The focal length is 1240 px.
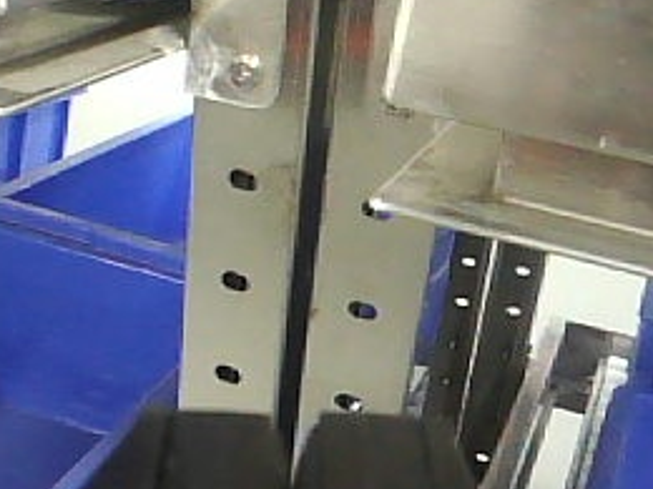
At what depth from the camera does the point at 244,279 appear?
0.500 meters

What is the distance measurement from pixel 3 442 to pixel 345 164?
649 mm

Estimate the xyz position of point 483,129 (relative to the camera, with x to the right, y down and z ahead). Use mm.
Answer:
(43, -32, 346)

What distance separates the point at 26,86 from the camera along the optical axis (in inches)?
15.99

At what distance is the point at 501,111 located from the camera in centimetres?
31.0

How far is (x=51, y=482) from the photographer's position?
1.016 metres

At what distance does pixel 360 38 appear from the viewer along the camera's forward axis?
434mm

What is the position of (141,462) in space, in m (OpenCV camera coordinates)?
(-0.015, 0.018, 0.102)

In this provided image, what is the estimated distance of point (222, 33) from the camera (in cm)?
42.0

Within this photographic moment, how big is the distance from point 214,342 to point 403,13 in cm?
23.6

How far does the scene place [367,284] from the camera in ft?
1.671

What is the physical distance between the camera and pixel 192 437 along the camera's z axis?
4.25 inches

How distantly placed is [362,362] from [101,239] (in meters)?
0.505

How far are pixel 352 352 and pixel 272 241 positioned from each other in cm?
7.1

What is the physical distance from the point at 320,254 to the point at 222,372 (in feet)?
0.232

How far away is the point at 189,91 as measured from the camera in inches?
16.80

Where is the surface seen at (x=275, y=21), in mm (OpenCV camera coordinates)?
(-17, -75, 419)

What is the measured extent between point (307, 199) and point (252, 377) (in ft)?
0.314
